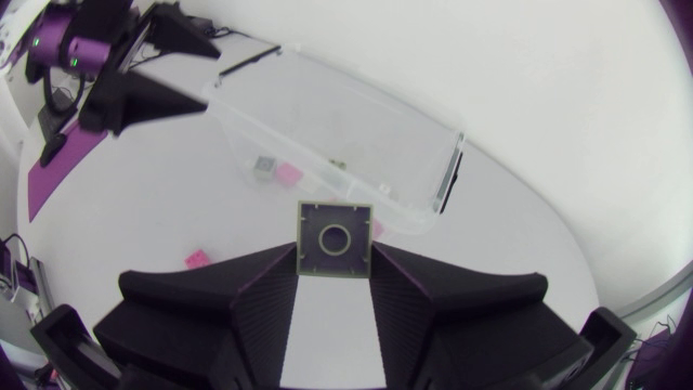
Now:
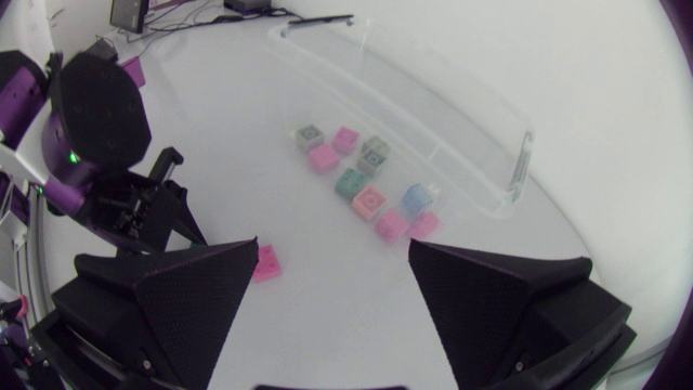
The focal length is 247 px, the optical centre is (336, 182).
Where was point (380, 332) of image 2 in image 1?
[353, 326]
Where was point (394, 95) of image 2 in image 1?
[333, 111]
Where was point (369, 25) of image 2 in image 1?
[299, 50]
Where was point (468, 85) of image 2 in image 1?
[398, 93]
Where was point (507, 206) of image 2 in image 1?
[424, 223]
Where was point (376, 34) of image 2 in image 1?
[306, 56]
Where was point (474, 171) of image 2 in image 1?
[387, 201]
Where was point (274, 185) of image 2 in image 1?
[240, 216]
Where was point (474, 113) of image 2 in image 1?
[408, 118]
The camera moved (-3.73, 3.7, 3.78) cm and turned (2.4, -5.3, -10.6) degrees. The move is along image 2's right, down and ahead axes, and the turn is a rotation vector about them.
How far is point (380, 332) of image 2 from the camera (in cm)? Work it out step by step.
Match in image 1: (353, 326)
Lens distortion: too large to triangulate
Estimated depth ≈ 23.2 cm
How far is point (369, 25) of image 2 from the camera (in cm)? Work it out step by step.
Match in image 1: (299, 50)
Lens distortion: too large to triangulate
Estimated depth ≈ 30.9 cm
